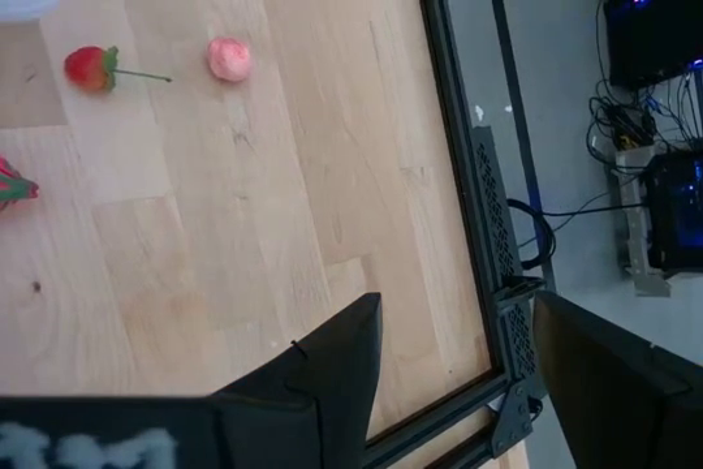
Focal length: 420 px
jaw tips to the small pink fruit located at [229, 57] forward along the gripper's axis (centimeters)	22.0
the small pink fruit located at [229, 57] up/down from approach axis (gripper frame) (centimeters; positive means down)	-7.0
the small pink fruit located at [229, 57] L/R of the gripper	left
